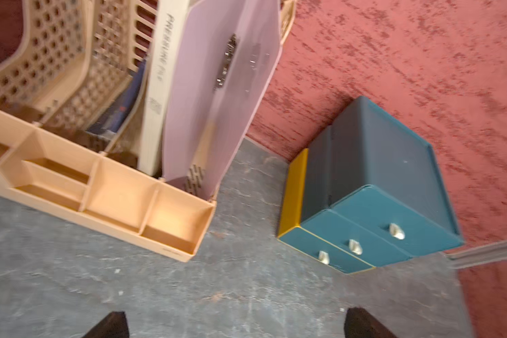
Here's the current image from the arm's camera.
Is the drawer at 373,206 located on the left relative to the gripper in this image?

no

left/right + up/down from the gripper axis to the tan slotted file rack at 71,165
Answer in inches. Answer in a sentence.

The gripper should go 9.2 in to the left and 1.2 in down.

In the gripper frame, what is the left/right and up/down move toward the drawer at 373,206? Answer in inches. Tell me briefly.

It's 7.6 in to the right and 3.0 in down.

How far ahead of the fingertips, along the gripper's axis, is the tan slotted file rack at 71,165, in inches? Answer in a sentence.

In the pointing direction, the distance still to close between the jaws and the tan slotted file rack at 71,165 is 9.6 in.

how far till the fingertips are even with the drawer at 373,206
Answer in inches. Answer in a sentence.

The forward distance from the fingertips along the gripper's pointing direction to the drawer at 373,206 is 8.5 in.

